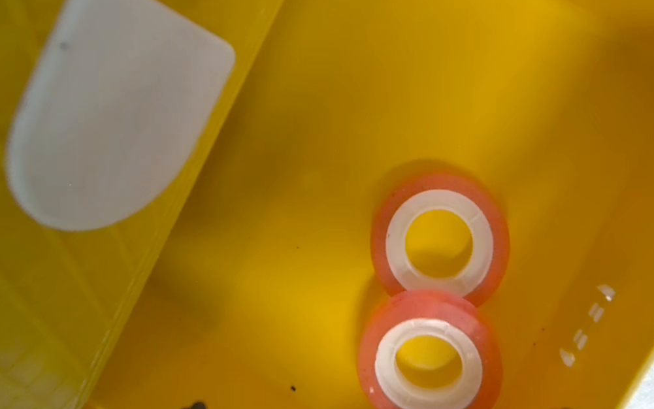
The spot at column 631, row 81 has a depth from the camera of 5.8 inches.
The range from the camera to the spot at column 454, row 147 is 6.5 inches.
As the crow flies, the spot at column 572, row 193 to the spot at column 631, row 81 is 1.7 inches.
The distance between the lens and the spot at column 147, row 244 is 4.4 inches.
